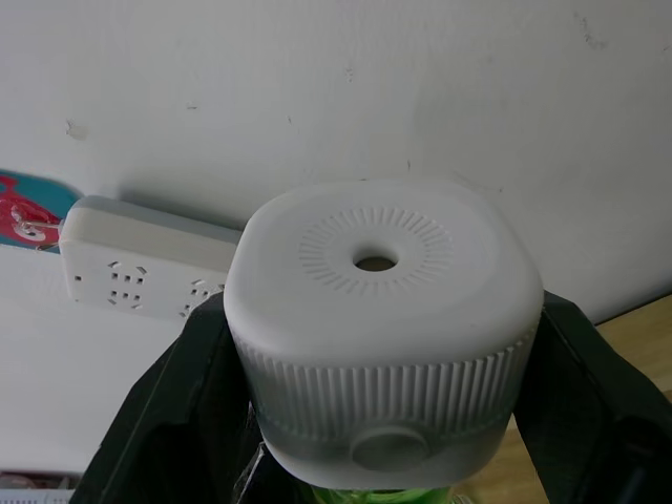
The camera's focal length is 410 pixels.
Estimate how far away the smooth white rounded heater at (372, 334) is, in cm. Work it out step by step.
Real size ≈ 4.9 cm
Endpoints: (233, 334), (533, 334)
Apparent size = 533 − 233 = 300 px
Depth = focal length × real size / apparent size = 410 × 4.9 / 300 = 6.7 cm
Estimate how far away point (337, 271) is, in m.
0.07
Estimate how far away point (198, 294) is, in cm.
23.1
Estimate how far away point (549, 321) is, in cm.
7.2
